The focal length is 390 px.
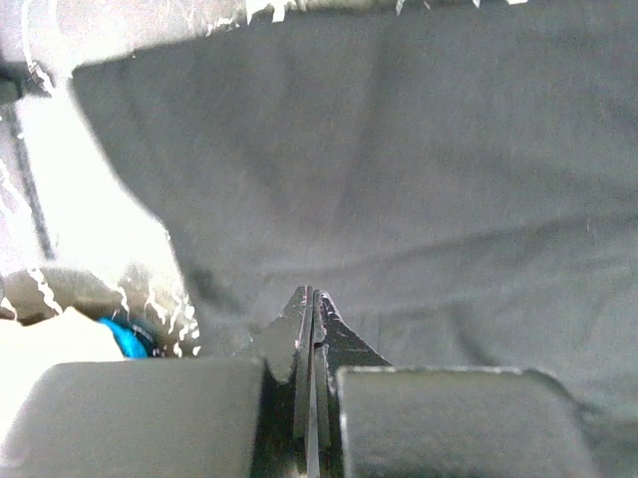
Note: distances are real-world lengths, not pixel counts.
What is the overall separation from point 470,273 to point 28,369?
27.8 centimetres

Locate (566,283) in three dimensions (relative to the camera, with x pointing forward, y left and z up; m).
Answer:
(0.199, -0.127, -0.021)

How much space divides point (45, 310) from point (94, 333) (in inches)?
2.01

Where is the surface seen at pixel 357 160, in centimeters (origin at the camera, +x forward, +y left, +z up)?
(17.8, -1.7, 3.7)

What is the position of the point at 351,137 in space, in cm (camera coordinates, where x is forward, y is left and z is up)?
(17.2, -1.4, 4.6)

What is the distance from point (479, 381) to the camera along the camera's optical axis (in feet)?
0.13

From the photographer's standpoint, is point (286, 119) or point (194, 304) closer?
point (286, 119)

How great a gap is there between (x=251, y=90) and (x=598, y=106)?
0.14 meters

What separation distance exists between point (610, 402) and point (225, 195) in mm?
271

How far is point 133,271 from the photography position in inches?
9.31

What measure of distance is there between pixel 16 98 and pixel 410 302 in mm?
223

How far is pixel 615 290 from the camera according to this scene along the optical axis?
0.20m

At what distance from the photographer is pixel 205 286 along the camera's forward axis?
0.24 m

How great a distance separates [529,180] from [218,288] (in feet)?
0.58

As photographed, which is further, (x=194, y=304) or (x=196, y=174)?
(x=194, y=304)

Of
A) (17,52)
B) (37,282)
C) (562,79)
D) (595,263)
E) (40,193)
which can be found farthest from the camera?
(37,282)

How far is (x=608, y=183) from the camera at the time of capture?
16.8 cm

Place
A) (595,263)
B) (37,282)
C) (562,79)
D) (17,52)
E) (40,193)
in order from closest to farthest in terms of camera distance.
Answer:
(562,79)
(17,52)
(595,263)
(40,193)
(37,282)

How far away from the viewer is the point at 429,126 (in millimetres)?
165

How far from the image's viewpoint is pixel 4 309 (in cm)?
27.6

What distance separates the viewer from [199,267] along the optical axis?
8.97 inches

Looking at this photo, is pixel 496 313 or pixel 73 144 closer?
pixel 73 144

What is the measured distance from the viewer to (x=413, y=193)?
183mm
